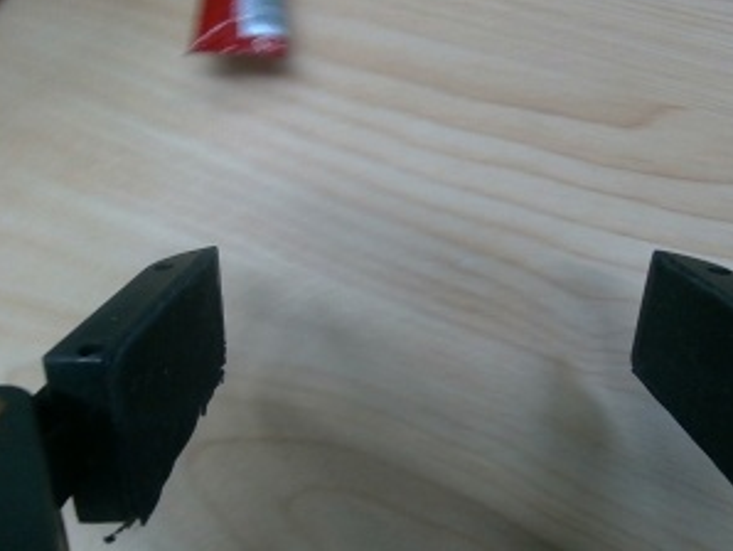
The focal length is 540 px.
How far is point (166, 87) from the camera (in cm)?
15.3
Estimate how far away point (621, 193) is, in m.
0.134
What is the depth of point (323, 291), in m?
0.122
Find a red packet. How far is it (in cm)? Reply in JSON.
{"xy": [244, 28], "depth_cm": 14.5}
